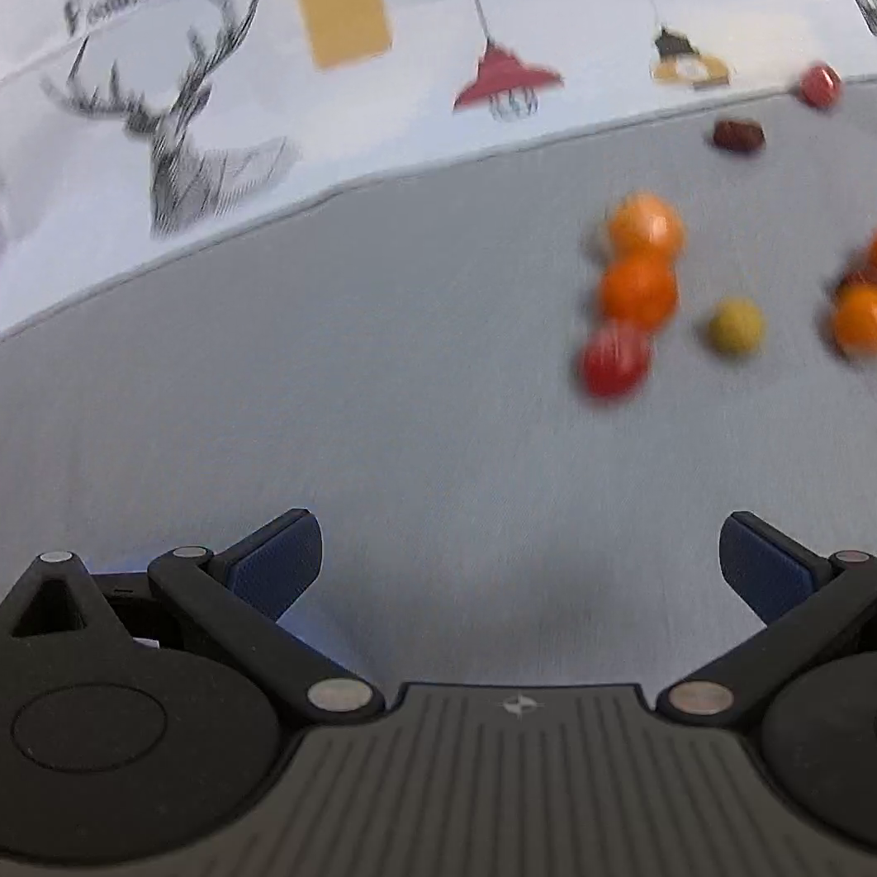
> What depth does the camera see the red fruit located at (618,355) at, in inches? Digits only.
10.3
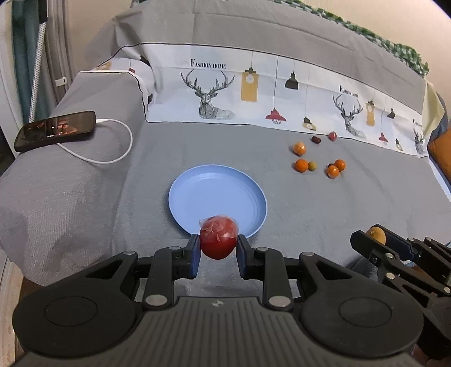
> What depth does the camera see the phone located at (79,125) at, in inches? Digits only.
11.5
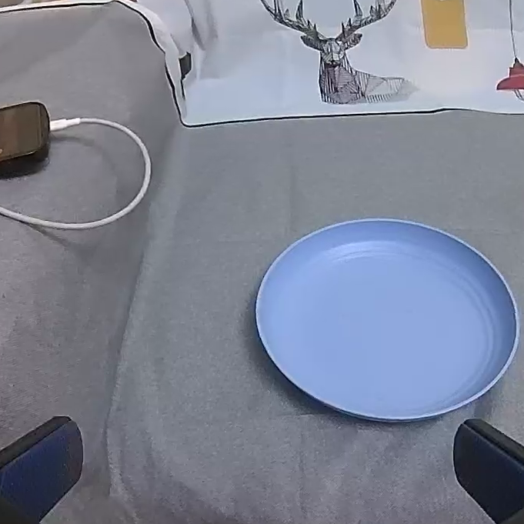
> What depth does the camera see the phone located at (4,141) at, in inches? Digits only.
14.0
